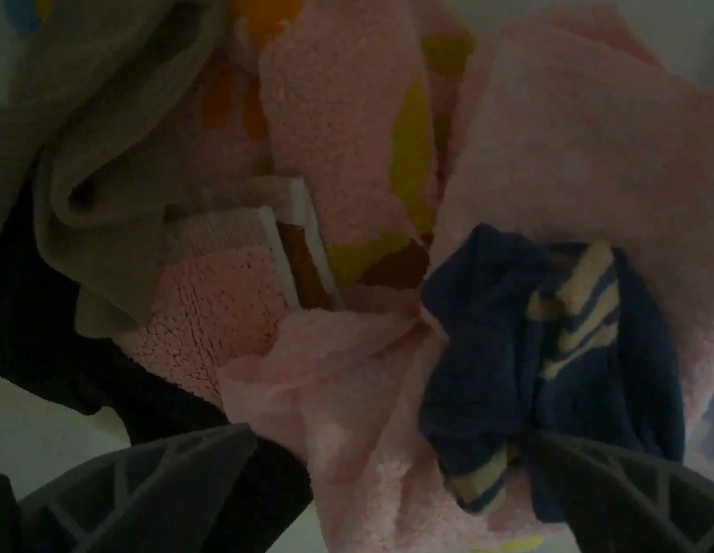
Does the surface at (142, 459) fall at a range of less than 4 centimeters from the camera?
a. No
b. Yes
a
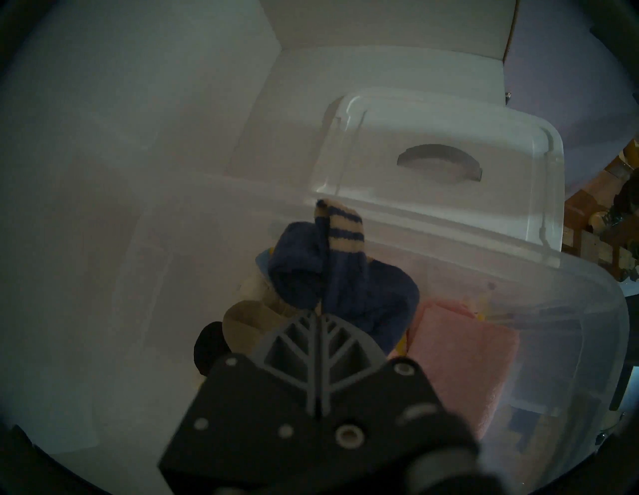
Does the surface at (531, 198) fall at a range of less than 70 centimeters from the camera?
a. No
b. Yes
b
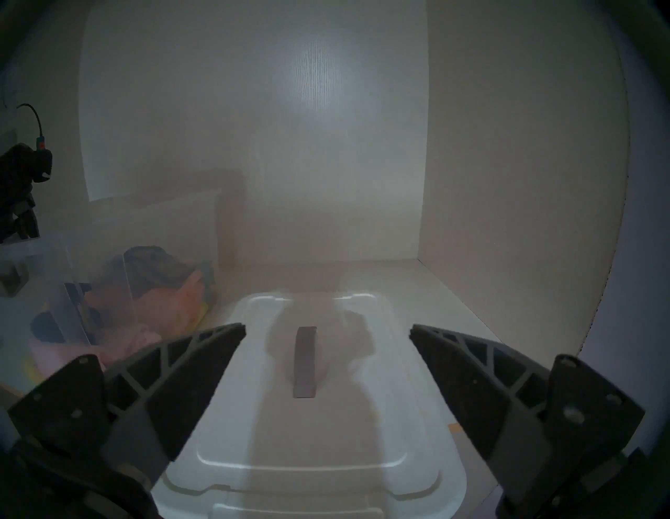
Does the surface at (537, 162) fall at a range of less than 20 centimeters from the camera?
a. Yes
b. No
b
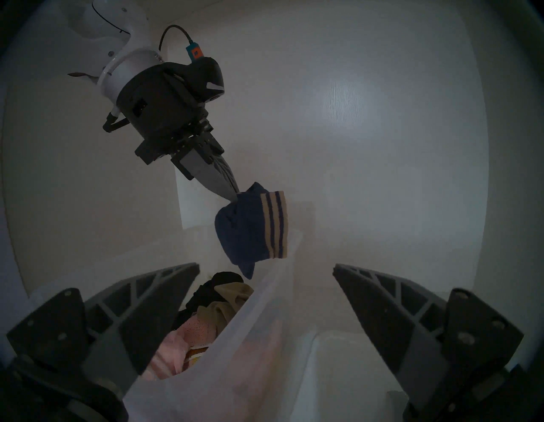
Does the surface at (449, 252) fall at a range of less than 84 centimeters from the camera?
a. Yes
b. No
a
